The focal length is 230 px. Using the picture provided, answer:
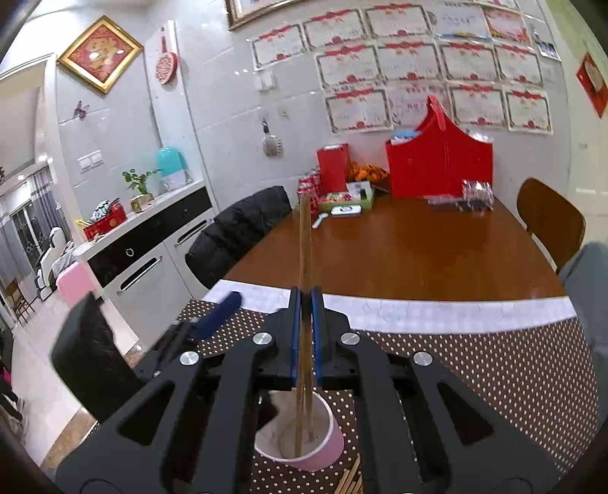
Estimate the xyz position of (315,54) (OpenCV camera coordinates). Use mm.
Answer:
(45, -779, 793)

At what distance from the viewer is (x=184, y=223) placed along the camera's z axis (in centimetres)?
119.5

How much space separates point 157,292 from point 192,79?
1212mm

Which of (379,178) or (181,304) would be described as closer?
(379,178)

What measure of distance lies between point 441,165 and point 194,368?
0.839 metres

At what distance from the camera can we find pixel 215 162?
1.263 m

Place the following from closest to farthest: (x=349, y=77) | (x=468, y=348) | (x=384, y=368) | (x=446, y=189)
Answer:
(x=384, y=368) → (x=468, y=348) → (x=446, y=189) → (x=349, y=77)

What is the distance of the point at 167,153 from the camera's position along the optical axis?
1196 mm

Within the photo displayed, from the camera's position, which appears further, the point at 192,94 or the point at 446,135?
the point at 192,94

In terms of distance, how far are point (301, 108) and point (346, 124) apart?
21.7 cm

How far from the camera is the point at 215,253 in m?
0.684

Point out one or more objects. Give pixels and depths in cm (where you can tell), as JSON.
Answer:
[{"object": "table", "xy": [399, 250], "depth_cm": 52.1}, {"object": "pink cup", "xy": [326, 451]}, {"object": "dotted mat", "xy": [494, 380]}]

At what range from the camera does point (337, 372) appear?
0.209 ft

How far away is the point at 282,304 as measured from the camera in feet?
1.442

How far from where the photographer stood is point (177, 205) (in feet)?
3.784

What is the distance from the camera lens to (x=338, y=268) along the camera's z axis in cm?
51.2

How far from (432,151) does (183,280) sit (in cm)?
132.9

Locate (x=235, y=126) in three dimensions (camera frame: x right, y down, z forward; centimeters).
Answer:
(-36.8, -57.1, 110.5)
